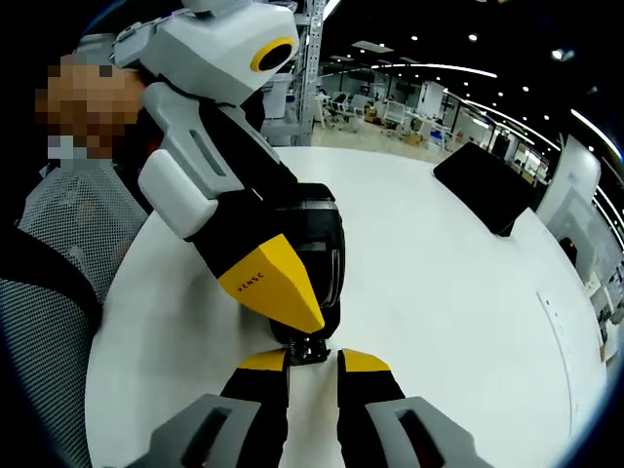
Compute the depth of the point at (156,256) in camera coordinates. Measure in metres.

About 0.180 metres

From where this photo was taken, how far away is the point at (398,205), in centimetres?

About 28.1 centimetres

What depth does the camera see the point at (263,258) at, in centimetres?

About 7.4 centimetres

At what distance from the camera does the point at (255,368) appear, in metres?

About 0.079 metres

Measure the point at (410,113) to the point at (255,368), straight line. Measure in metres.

About 4.592 metres

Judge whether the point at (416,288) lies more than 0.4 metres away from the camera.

No

